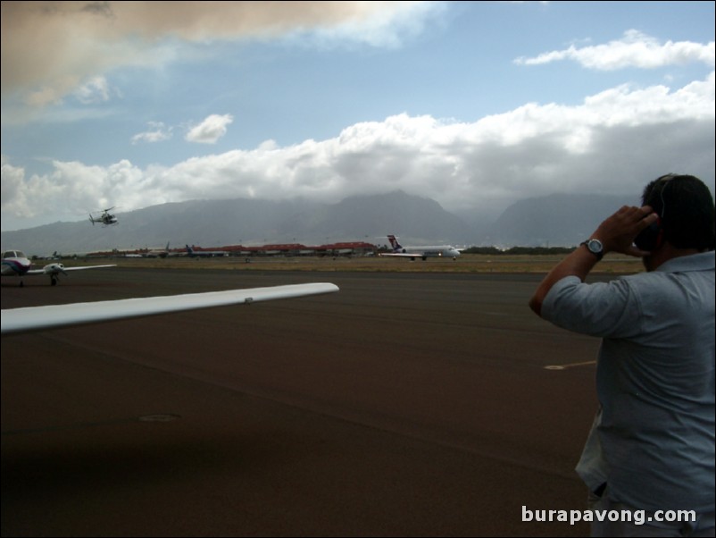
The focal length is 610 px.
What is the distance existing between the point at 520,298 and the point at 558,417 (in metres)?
15.2

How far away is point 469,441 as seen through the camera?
584 cm

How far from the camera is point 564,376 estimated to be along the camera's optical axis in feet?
29.0

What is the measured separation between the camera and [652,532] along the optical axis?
6.45 feet

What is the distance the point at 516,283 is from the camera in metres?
29.1

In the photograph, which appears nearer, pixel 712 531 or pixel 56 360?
pixel 712 531

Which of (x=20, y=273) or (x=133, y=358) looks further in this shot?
(x=20, y=273)

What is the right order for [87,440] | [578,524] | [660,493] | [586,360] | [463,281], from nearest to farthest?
[660,493]
[578,524]
[87,440]
[586,360]
[463,281]

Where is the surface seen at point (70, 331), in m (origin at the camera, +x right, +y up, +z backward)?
(-7.04, -1.52, -14.88)

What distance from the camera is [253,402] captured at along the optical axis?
760 centimetres

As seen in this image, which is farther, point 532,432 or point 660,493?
point 532,432

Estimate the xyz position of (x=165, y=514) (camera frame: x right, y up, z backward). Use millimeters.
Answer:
(-1361, -1733, -4305)

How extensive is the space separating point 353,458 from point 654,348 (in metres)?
3.82

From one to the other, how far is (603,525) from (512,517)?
2.29 metres

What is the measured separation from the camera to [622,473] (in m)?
2.05

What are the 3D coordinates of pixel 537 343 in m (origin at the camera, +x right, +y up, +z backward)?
(3.53, -1.46, -11.95)

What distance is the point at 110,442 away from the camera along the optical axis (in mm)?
6035

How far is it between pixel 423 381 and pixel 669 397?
6.71 m

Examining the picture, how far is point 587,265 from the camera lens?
2.11 m

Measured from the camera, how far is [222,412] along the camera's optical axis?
7137 millimetres

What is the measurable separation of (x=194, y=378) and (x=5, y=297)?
21.3 metres

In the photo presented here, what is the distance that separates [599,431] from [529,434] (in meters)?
4.10

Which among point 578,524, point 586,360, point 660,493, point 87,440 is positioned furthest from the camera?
point 586,360
